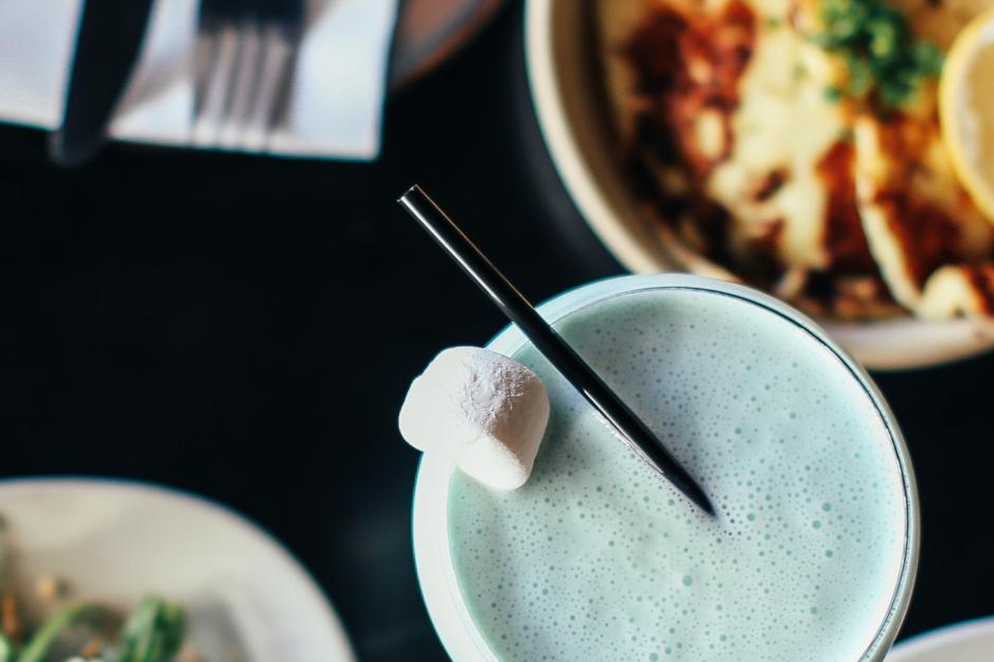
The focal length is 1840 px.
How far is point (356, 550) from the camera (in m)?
0.50
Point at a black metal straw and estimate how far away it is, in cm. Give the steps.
Location: (550, 343)
Edge pixels: (407, 194), (712, 514)
Size in pixels = sqrt((712 - 407)^2 + (514 - 194)^2) = 442 px
Physical size: about 7.9 cm
Depth = focal length * physical size / size in pixels = 1840 * 7.9 / 442 = 32.9 cm
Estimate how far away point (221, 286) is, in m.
0.49
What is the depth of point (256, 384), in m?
0.49
